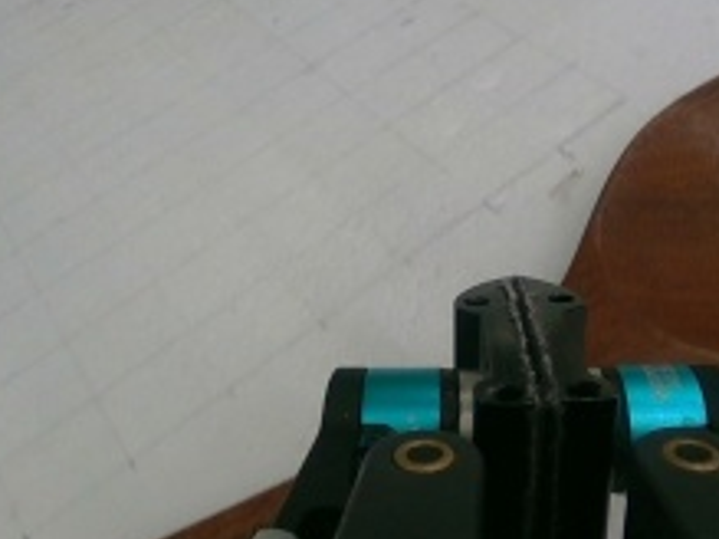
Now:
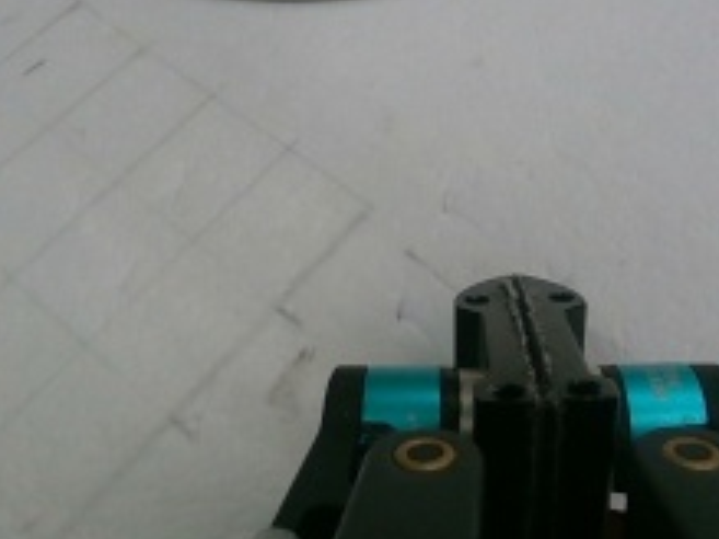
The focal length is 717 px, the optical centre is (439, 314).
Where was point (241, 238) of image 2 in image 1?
[536, 111]
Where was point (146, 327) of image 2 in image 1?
[471, 154]
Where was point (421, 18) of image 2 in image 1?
out of view
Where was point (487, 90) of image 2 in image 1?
[714, 36]
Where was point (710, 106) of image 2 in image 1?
out of view
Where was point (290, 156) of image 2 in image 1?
[571, 69]
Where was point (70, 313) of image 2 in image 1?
[423, 145]
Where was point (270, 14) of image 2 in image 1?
out of view
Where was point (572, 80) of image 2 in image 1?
out of view
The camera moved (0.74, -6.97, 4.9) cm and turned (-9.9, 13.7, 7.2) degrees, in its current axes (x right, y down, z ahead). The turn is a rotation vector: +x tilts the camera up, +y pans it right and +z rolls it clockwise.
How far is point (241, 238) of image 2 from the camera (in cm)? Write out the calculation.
In image 1: (536, 111)
Lens distortion: small
Corrected for the turn = (536, 111) rotated by (9.9, -13.7, -7.2) degrees = (328, -32)
Shift in y = -32 − 238 = -270 px
Pixels from centre = -32 − 314 = -346 px
Depth = (focal length × move down − pixels from centre × move ahead) ÷ shift = (717 × (-6.97) − (-346) × 4.9) ÷ (-270) = (-4997.49 − (-1695.4)) ÷ (-270) = -3302.09 ÷ (-270) = 12.2 cm
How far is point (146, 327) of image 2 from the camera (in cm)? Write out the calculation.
In image 1: (471, 154)
Lens distortion: small
Corrected for the turn = (471, 154) rotated by (9.9, -13.7, -7.2) degrees = (264, 20)
Shift in y = 20 − 327 = -307 px
Pixels from centre = 20 − 314 = -294 px
Depth = (focal length × move down − pixels from centre × move ahead) ÷ shift = (717 × (-6.97) − (-294) × 4.9) ÷ (-307) = (-4997.49 − (-1440.6)) ÷ (-307) = -3556.89 ÷ (-307) = 11.6 cm
